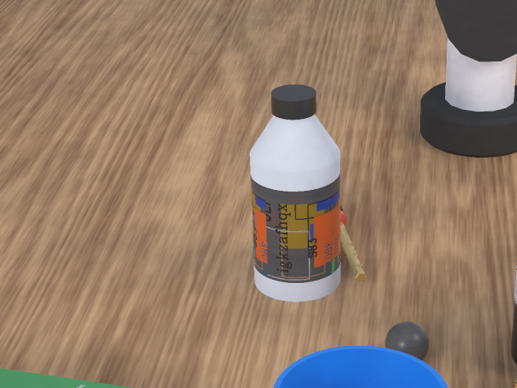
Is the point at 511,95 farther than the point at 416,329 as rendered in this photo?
Yes

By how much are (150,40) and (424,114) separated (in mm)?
390

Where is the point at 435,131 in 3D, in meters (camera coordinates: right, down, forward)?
(0.151, -0.053, 1.070)

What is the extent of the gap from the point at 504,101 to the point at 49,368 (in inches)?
18.54

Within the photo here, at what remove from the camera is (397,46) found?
4.303 feet

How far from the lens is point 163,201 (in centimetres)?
100.6

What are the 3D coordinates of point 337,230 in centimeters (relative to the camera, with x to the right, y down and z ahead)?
(5.4, 2.5, 85.8)

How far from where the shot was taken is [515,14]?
1.010 meters

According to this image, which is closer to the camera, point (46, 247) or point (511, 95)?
point (46, 247)

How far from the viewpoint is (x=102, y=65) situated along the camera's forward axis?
4.225 feet

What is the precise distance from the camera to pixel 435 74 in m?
1.236

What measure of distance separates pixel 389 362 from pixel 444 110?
446mm

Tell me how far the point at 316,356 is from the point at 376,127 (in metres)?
0.496

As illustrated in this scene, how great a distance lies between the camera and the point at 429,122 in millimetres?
1074

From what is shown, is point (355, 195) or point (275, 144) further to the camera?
point (355, 195)

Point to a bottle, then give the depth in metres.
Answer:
[296,200], 0.828 metres

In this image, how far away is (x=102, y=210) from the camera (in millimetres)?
996

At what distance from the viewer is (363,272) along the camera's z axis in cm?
87.2
